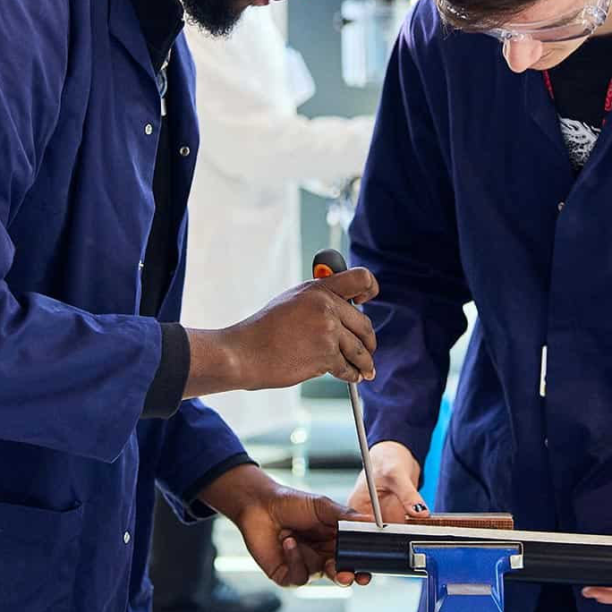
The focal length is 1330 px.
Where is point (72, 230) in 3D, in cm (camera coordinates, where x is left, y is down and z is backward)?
(21, -7, -118)

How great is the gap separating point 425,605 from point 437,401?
0.25 m

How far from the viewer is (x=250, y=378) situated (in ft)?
3.77

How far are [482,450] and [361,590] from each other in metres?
1.64

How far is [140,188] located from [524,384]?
46cm

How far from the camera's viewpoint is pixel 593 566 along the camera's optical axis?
120cm

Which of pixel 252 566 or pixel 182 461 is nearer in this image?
pixel 182 461

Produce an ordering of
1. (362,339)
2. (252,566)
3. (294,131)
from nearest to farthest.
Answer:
(362,339), (294,131), (252,566)

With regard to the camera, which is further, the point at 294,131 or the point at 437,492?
the point at 294,131

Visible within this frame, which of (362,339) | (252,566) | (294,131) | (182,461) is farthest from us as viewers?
(252,566)

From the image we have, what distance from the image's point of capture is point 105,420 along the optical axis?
109 cm

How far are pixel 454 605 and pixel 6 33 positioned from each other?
24.1 inches

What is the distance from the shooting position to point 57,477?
123 centimetres

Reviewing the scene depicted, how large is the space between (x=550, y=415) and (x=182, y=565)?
1.52 meters

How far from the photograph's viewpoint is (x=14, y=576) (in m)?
1.20

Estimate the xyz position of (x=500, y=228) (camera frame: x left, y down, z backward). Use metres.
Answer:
(-0.21, -0.08, -1.41)

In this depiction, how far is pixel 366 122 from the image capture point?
2.78m

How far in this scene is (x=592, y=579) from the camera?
1206 millimetres

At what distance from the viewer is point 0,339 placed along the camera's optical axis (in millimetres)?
1023

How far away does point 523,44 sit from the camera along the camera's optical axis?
1237 mm

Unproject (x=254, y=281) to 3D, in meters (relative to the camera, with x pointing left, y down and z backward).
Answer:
(0.11, -0.05, -2.83)

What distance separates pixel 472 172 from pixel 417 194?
0.13 meters

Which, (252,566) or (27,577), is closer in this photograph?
(27,577)
